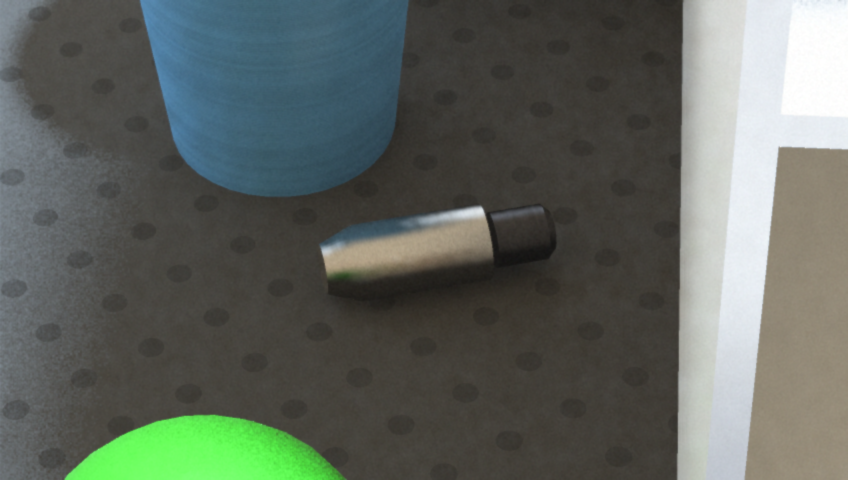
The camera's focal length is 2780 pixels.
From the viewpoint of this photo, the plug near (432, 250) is 55.0cm away.
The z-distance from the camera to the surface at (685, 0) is 60.7cm.
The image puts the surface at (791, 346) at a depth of 54.0cm.
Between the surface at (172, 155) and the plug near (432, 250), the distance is 7.1cm.
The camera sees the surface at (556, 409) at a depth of 53.7cm.
